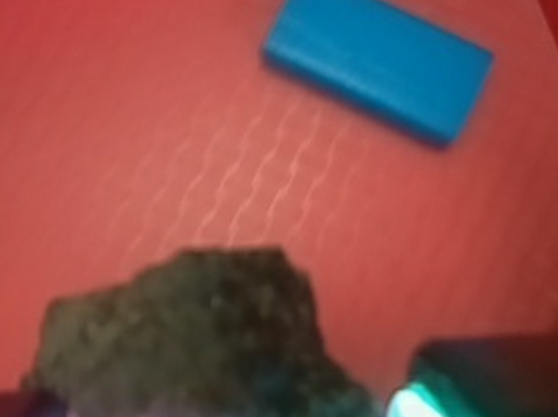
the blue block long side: 63 mm.
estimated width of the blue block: 31 mm.
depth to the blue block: 201 mm.
